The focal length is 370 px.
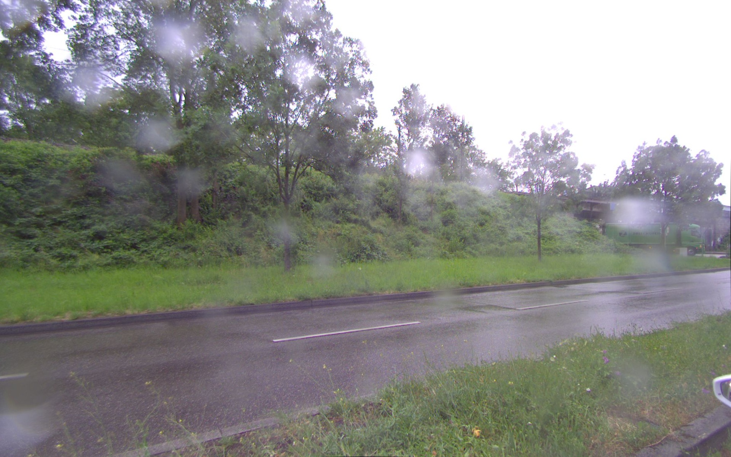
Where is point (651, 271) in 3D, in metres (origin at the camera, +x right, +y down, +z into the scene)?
(14.48, 1.97, 19.13)

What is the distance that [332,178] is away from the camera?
12.9m

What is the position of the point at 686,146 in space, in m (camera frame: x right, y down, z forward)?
(22.75, -5.79, 26.77)

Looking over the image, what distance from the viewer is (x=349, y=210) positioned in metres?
22.8

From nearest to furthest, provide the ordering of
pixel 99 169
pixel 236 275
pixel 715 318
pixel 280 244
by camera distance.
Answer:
pixel 715 318, pixel 236 275, pixel 280 244, pixel 99 169

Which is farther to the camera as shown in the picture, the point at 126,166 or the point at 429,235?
the point at 429,235

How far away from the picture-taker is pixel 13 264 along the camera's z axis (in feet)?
38.2

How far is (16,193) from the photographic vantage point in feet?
50.6

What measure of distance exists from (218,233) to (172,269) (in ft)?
13.1

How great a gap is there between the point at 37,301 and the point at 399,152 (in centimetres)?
1925

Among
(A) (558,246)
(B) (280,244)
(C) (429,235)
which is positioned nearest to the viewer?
(B) (280,244)

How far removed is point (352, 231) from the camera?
1887cm

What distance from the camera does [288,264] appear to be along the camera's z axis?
13898mm

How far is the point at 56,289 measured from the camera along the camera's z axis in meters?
8.63

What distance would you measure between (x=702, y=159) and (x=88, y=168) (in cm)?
3937

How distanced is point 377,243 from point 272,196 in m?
6.60

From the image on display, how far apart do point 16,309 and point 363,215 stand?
1671cm

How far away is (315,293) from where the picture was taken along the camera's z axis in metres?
9.95

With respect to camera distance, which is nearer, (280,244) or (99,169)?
(280,244)

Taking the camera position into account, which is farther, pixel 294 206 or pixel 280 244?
pixel 294 206

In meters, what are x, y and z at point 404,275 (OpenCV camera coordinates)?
(1.31, 1.51, 13.36)

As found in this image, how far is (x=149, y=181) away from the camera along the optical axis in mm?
18631

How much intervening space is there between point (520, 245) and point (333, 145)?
1692cm
